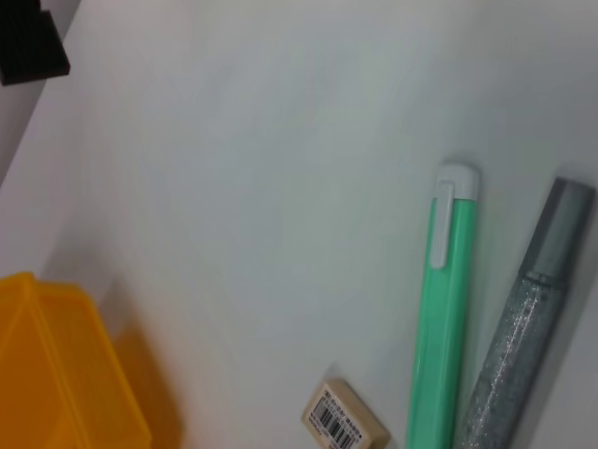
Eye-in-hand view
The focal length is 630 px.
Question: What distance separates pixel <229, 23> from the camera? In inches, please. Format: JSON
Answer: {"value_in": 13.8}

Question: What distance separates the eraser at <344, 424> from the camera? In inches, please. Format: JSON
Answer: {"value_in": 9.4}

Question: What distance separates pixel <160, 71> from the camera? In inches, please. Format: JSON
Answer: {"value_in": 15.6}

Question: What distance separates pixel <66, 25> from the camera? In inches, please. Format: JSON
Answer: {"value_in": 21.2}

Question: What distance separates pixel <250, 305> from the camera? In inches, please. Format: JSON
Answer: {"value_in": 12.1}

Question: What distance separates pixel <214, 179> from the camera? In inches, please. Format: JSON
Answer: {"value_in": 13.4}

